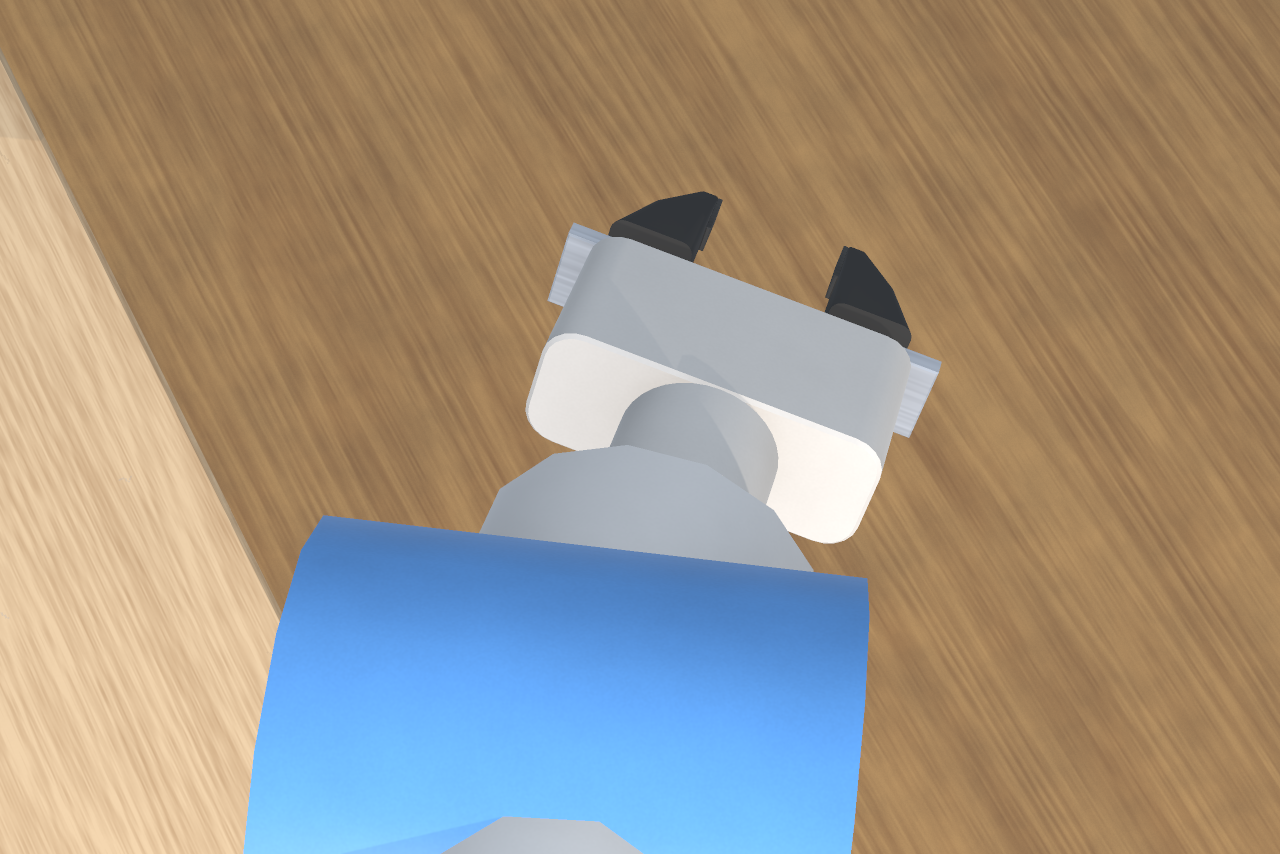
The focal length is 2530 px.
**Range to the surface at (x=784, y=289)?**
approx. 1727 millimeters

**How far off is the surface at (x=695, y=194) from whoever took this picture?**
approx. 701 millimeters

**What's the camera's distance to the surface at (x=1223, y=115)?**
approx. 1785 millimeters

**Does the camera see the surface at (x=604, y=74) at a greater distance than the surface at (x=855, y=287)?**
yes

